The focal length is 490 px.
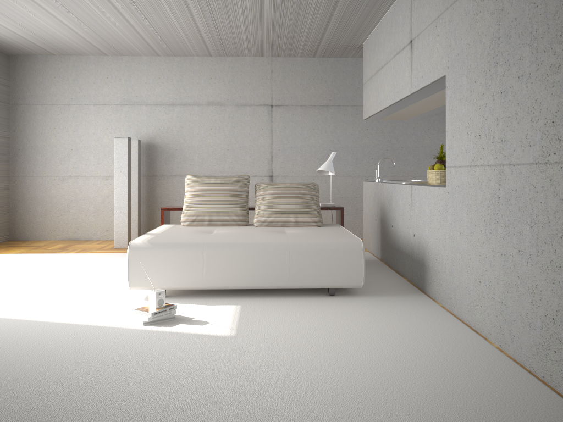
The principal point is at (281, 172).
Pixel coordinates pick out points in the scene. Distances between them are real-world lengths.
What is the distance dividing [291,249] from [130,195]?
13.0ft

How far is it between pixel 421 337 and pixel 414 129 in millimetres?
5616

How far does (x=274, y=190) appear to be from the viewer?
582cm

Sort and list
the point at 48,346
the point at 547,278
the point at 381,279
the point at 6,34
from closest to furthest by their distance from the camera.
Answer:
the point at 547,278, the point at 48,346, the point at 381,279, the point at 6,34

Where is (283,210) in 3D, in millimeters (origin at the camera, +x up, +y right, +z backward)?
(-444, 28, -5595)

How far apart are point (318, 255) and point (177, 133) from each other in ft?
15.4

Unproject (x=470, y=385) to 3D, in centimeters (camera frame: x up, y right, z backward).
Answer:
(-114, 101, -259)

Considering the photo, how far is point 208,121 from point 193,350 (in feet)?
18.6

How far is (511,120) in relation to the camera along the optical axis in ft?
9.82

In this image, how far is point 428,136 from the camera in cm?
847

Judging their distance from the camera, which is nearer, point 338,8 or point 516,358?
point 516,358

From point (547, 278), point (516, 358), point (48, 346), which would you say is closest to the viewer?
point (547, 278)

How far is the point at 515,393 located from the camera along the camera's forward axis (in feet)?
8.18

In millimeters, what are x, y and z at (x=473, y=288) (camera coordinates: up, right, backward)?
(-851, 1398, -3546)

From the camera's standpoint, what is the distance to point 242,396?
2457 millimetres

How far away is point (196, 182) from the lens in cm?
588

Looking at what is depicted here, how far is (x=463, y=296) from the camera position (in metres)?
3.72

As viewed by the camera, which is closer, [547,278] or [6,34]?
[547,278]

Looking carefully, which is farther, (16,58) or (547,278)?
(16,58)

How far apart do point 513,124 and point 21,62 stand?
8.02 m

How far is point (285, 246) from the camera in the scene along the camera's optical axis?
4.40m

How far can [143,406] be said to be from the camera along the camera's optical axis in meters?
2.35

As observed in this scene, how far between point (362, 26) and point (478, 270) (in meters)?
4.18
